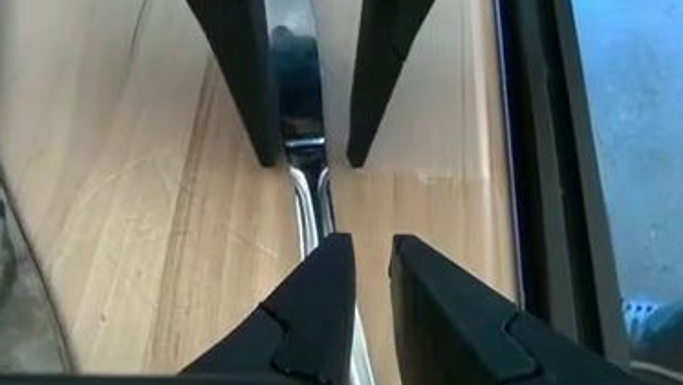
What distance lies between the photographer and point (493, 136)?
0.189 m

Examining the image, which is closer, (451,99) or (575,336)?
(575,336)

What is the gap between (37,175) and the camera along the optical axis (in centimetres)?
17.2

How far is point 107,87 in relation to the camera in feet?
0.611

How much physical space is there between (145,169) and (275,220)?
4.3 centimetres

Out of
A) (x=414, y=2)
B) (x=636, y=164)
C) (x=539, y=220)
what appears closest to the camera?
(x=414, y=2)

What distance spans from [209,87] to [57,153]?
0.166ft

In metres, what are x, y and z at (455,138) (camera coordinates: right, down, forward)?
(0.035, -0.017, 0.187)

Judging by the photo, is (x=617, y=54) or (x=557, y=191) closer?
(x=557, y=191)

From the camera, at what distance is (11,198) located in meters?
0.168

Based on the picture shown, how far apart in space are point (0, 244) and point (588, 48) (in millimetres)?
1290

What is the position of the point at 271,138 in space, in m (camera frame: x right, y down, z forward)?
(-0.020, -0.016, 0.170)

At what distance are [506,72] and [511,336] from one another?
14.7 cm

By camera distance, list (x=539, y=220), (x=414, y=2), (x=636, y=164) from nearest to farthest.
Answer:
(x=414, y=2)
(x=539, y=220)
(x=636, y=164)

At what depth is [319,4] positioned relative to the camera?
0.679 feet

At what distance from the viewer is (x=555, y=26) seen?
0.208 meters

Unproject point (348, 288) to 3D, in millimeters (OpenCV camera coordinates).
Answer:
(1, 13, 84)

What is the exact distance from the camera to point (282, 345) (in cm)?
6.6

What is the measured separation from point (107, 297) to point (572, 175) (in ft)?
0.457

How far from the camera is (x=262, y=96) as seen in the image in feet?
0.522

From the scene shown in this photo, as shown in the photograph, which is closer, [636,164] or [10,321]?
[10,321]

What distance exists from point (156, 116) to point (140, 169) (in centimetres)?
1.9

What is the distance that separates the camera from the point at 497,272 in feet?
0.557
